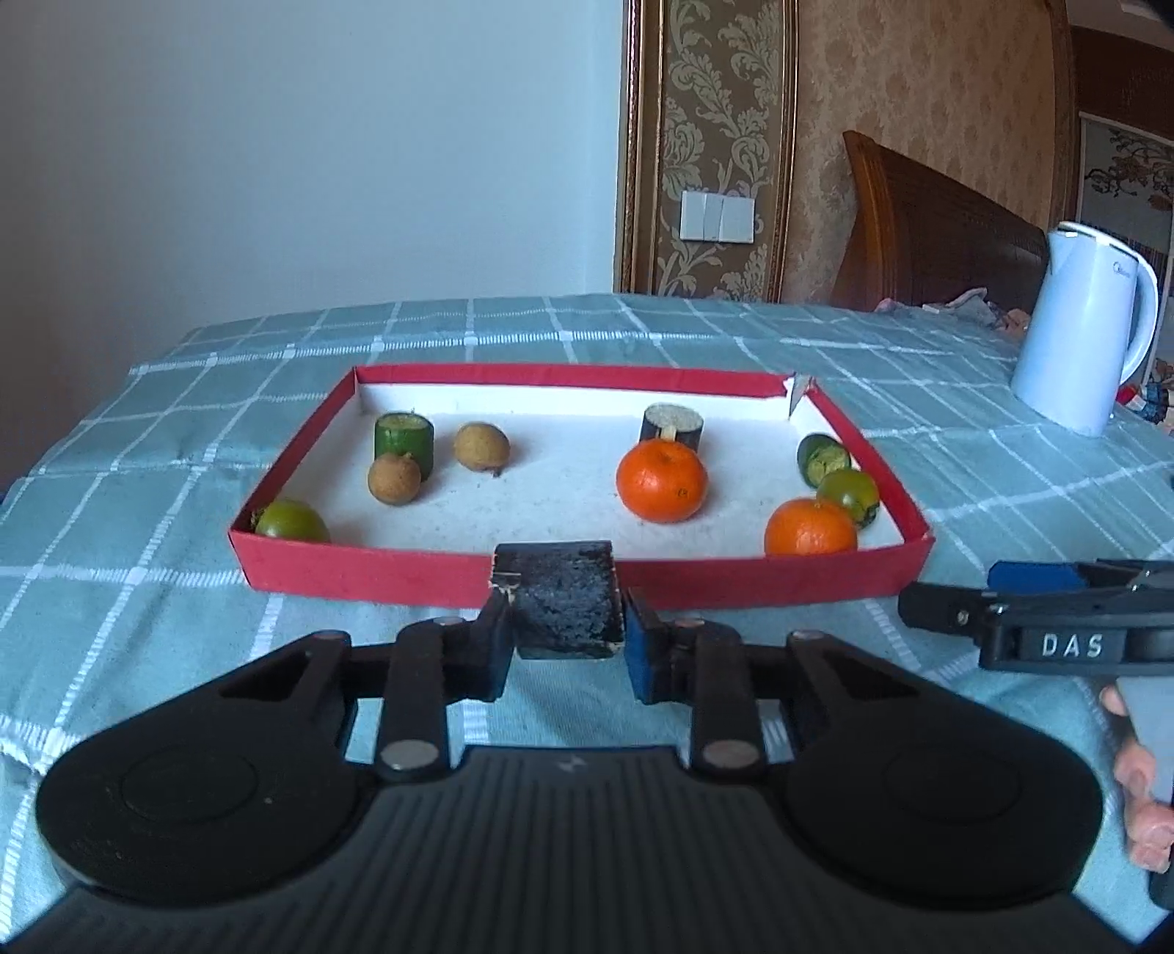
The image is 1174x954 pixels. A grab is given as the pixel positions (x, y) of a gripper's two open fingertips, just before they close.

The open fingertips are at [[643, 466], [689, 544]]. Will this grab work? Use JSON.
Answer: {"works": true}

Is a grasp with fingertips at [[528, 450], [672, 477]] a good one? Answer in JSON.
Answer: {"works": false, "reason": "slips"}

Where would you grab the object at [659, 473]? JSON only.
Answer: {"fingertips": [[593, 492], [724, 512]]}

